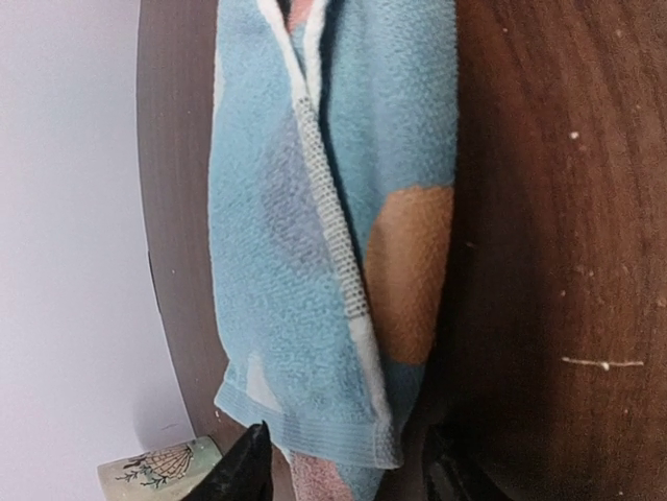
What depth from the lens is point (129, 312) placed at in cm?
38.7

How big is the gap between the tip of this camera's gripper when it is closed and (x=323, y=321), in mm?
37

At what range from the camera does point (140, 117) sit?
35.2 cm

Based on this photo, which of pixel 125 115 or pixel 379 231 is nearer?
pixel 379 231

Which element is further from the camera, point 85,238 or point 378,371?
point 85,238

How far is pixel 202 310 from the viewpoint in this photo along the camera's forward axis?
24.4 cm

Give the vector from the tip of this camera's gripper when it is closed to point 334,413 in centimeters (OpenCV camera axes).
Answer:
(-0.4, -0.8, 0.3)

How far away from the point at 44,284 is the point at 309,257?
1.357ft

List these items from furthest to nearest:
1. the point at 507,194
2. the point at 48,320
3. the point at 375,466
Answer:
the point at 48,320
the point at 375,466
the point at 507,194

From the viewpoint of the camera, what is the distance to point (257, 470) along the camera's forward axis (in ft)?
0.236

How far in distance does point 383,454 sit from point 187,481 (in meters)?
0.316

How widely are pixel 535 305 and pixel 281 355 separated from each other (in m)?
0.077

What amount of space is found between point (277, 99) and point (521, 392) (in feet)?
0.332

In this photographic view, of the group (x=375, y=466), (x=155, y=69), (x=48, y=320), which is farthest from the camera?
(x=48, y=320)

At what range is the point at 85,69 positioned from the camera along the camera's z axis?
1.056 feet

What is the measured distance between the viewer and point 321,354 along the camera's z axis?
9.5 centimetres

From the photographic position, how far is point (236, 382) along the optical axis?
0.156m

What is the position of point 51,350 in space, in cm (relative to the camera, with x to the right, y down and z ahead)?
(-35.7, 10.9, 31.8)

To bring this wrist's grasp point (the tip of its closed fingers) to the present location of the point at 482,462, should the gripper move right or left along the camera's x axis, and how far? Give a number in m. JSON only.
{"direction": "right", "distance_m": 0.038}

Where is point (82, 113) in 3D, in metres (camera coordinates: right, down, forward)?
(-0.325, -0.185, 0.329)

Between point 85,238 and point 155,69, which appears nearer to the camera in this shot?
point 155,69

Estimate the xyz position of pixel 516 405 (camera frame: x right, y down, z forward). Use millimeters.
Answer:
(41, 34, 72)

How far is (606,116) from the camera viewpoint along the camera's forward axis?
4.7 centimetres

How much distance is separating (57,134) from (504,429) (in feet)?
1.630

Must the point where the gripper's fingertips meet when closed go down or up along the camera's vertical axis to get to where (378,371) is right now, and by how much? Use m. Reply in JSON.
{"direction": "up", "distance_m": 0.026}

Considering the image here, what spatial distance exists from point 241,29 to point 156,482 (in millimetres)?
378

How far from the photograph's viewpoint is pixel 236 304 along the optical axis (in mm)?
134
